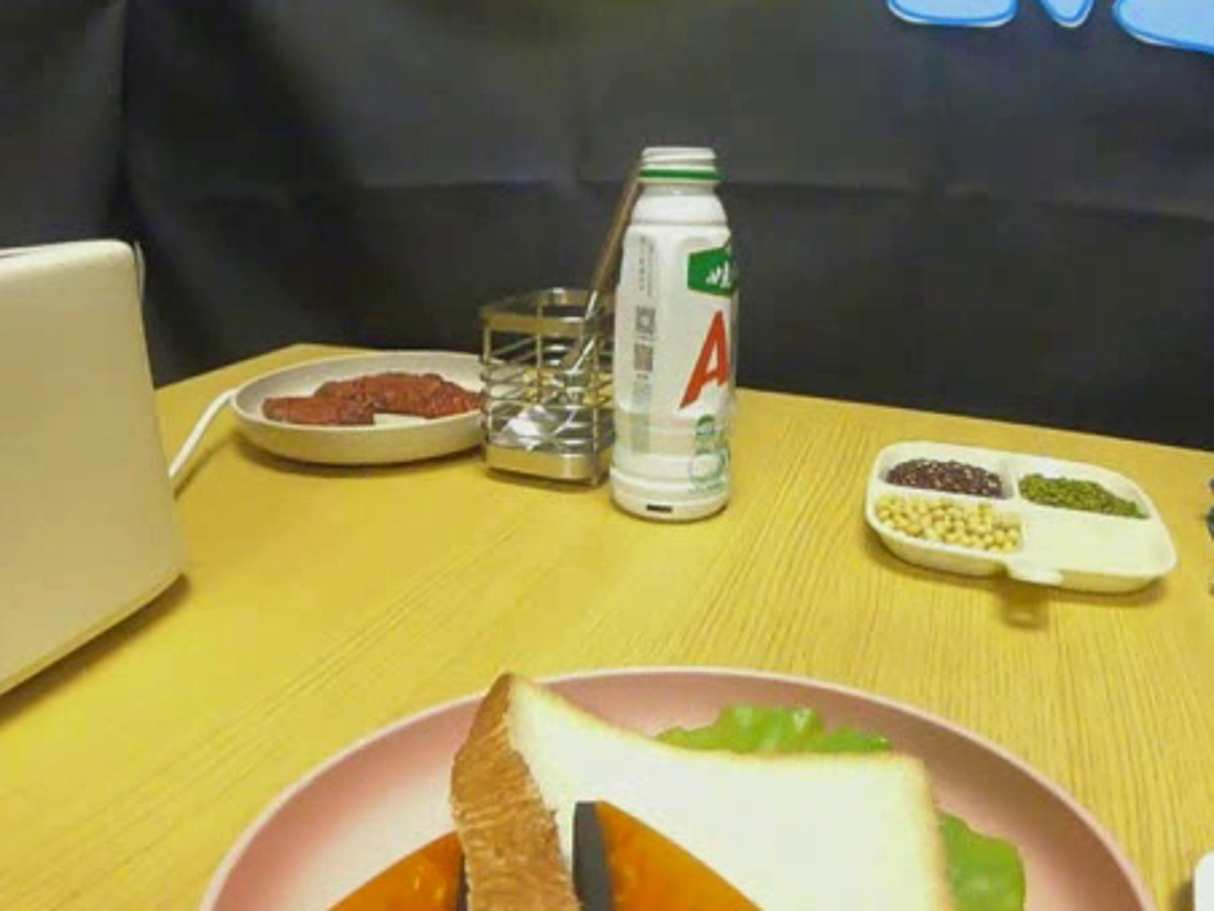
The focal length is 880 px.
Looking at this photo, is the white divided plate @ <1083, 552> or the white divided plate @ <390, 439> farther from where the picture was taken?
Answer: The farther one is the white divided plate @ <390, 439>.
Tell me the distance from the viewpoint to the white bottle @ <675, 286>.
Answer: 15.9 inches from the camera.
